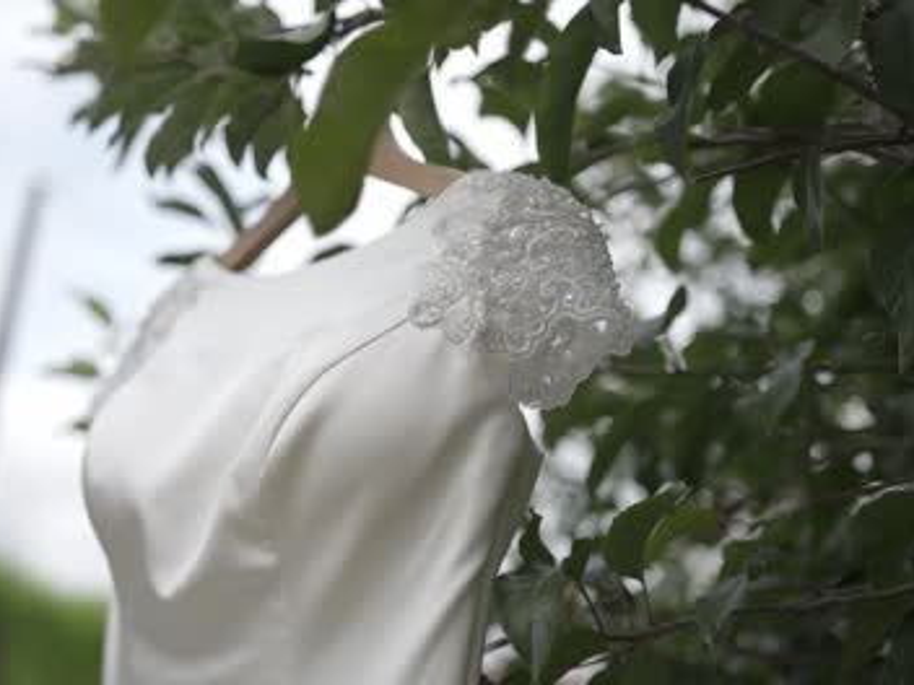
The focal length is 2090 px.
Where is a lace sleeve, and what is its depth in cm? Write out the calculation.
Location: (525, 286)
Edges: (463, 180), (588, 374)
Size in pixels = √((588 - 463)² + (374 - 180)²) = 231 px
Physical size ≈ 20.2 cm
Distance = focal length × physical size / size in pixels = 2090 × 20.2 / 231 = 182.8 cm
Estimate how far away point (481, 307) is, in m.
1.808
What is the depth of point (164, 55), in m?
2.176
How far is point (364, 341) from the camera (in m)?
1.875
